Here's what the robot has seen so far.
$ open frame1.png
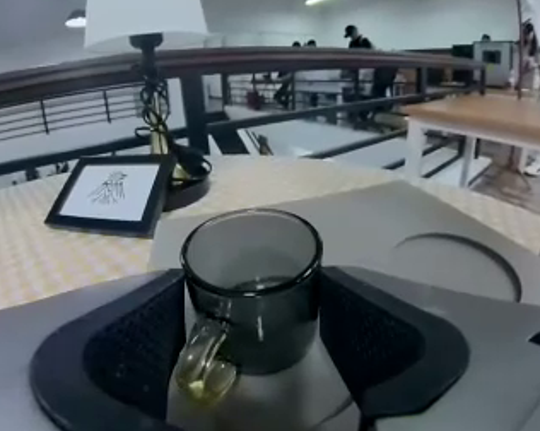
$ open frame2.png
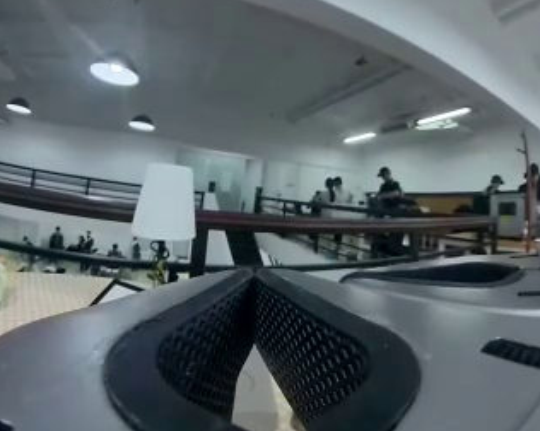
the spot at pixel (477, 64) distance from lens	173 centimeters
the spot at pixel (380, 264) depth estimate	150 centimeters
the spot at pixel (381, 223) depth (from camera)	141 centimeters
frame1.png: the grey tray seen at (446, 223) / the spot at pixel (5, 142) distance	604 centimeters
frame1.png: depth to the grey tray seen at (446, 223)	18 centimeters
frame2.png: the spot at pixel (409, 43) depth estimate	132 centimeters
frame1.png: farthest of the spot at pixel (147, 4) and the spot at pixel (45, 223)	the spot at pixel (45, 223)
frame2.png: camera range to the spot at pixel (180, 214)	57 centimeters
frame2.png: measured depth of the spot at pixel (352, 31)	127 centimeters
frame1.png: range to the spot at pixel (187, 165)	35 centimeters
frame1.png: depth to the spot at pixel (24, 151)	360 centimeters
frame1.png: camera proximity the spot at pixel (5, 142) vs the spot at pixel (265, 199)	the spot at pixel (265, 199)
